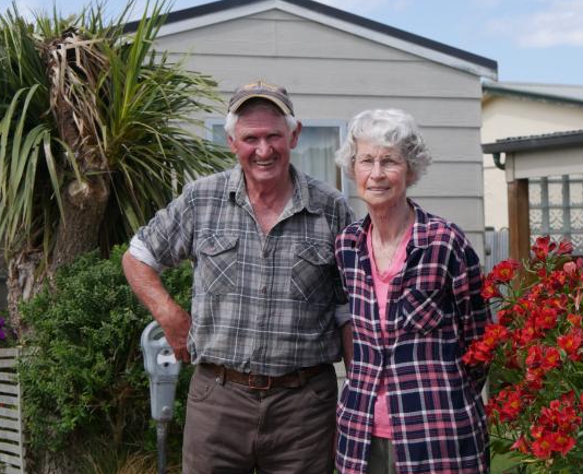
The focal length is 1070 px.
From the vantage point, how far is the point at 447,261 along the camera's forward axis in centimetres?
302

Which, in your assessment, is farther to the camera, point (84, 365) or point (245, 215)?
point (84, 365)

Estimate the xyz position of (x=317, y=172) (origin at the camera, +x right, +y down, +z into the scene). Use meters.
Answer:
(0.21, -0.52, 8.58)

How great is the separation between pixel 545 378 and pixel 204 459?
1199 mm

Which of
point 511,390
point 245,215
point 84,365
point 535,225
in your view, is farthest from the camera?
point 535,225

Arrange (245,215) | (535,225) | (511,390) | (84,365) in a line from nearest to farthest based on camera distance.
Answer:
1. (511,390)
2. (245,215)
3. (84,365)
4. (535,225)

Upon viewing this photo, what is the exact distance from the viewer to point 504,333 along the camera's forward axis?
115 inches

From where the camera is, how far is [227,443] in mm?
3426

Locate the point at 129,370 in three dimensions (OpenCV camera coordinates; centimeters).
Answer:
(-83, 68, 548)

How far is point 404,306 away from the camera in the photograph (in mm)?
2976

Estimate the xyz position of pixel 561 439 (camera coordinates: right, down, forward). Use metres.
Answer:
(0.67, 0.50, 2.64)

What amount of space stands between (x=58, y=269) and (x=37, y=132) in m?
0.77

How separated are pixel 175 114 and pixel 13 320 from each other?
4.97ft

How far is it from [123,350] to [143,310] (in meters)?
0.23

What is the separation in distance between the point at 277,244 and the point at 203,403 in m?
0.57

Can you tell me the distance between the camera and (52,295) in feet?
19.3

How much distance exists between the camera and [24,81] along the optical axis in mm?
6170

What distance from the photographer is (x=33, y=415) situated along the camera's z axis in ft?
18.9

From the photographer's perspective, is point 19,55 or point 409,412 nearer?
point 409,412

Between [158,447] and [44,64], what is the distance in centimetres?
261

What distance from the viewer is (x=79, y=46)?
6119mm

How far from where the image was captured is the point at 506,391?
9.58 feet

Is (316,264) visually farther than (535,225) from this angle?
No
